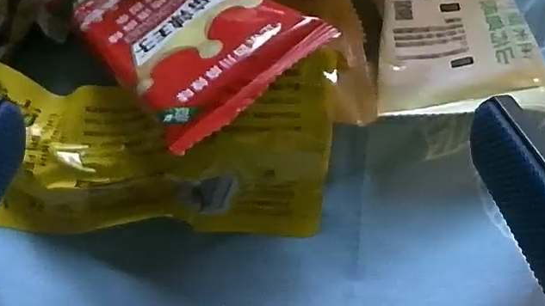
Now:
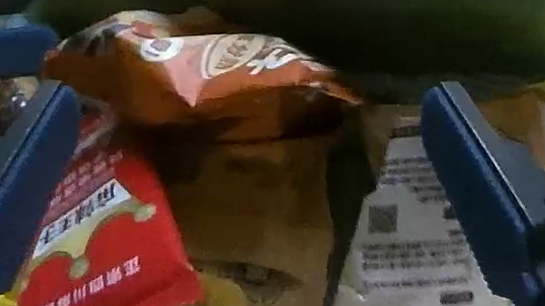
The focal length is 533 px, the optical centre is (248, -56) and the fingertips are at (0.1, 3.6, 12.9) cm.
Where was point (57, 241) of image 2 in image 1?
[163, 45]
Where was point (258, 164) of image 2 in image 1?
out of view
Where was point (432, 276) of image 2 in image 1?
[441, 50]
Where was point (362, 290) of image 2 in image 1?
[397, 63]
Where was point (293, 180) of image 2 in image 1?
out of view
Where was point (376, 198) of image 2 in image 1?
out of view
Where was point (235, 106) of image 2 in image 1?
out of view
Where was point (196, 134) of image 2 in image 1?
out of view
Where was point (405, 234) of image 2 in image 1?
[418, 21]
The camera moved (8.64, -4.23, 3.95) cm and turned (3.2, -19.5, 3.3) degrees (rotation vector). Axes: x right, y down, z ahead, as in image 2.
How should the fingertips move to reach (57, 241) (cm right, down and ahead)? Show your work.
In image 1: (163, 45)
Lens distortion: too large to triangulate
Depth by eye ≈ 12.7 cm
Right of the camera ≈ -5.4 cm
Down from the camera ≈ 8.4 cm
From the fingertips = (right, down, depth) − fingertips = (-5.4, 8.4, 12.7) − (0.1, 3.6, 12.9) = (-5.5, 4.8, -0.2) cm
Is that point where the fingertips would close? no
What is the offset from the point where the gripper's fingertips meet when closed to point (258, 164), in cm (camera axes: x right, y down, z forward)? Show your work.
In image 1: out of view, so can't triangulate
Depth by eye ≈ 15.3 cm
Right of the camera ≈ 0.3 cm
Down from the camera ≈ 6.7 cm
From the fingertips = (right, down, depth) − fingertips = (0.3, 6.7, 15.3) − (0.1, 3.6, 12.9) = (0.2, 3.1, 2.4) cm
Is that point where the fingertips would close? no
